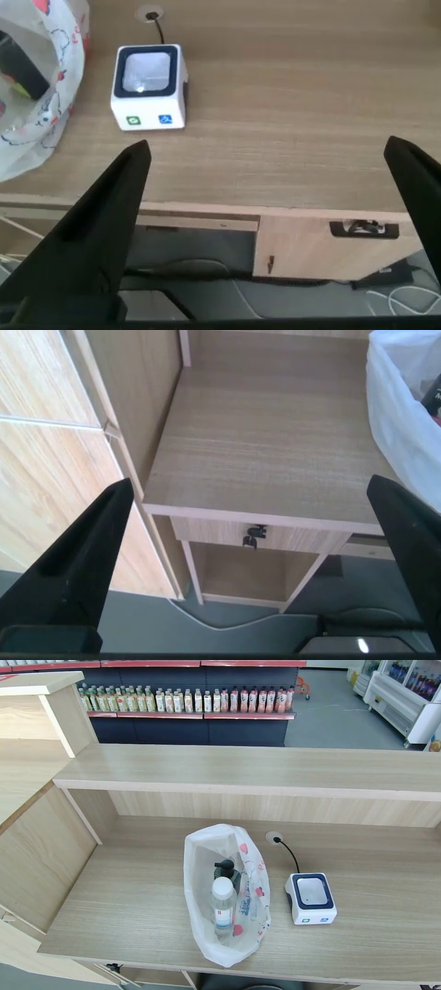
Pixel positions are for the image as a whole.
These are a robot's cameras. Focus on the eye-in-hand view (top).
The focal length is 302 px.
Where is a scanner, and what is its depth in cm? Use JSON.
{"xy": [148, 84], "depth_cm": 40.9}
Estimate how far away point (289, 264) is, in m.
0.75
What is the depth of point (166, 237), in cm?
107.0
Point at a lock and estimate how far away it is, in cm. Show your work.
Pixel: (364, 228)
Opposite edges: (330, 227), (398, 230)
Apparent size = sqrt((398 - 330)^2 + (230 - 227)^2) = 68 px
Actual size ≈ 10.8 cm
Depth = focal length * actual size / apparent size = 302 * 10.8 / 68 = 48.0 cm
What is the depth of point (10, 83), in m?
0.46
